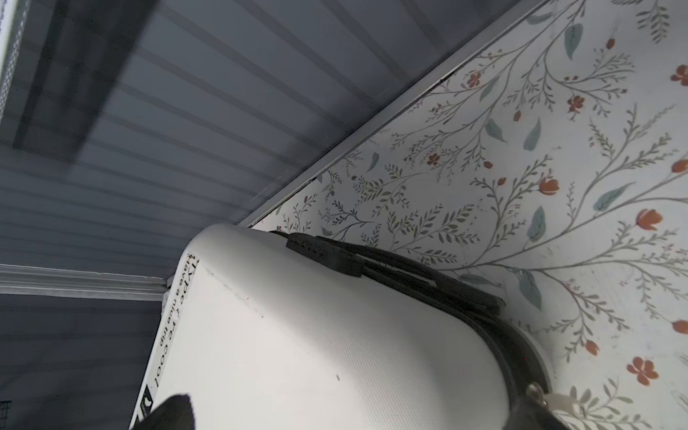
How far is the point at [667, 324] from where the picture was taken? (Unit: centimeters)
Depth: 22 cm.
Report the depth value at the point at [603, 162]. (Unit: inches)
I'd say 11 in.
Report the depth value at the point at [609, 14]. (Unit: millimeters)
About 293 mm from the camera.
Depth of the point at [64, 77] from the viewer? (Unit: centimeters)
Maybe 37 cm.
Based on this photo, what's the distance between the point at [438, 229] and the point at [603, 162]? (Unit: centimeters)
~16 cm
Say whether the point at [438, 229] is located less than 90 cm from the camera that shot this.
yes
